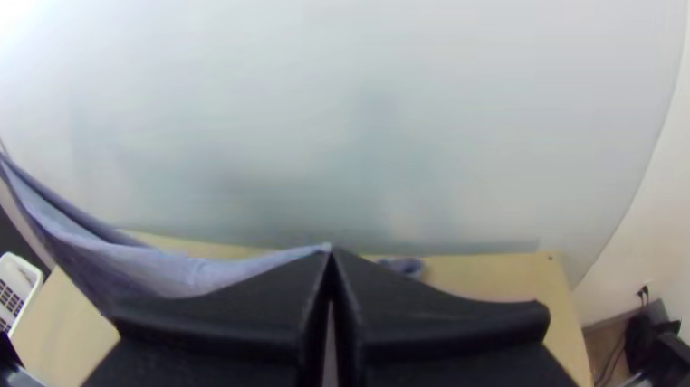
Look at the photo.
> Quick one: depth of point x=346, y=134?
48.2 centimeters
> depth of point x=234, y=178
55.7 centimeters
> What's the depth to point x=357, y=101?
44.5 centimeters
> Judge whether point x=561, y=99 lies more than 20 centimeters away from the camera.
yep
> Depth reading at point x=506, y=140?
46.7 centimeters
> Report the depth value at point x=575, y=295.
79.3 centimeters
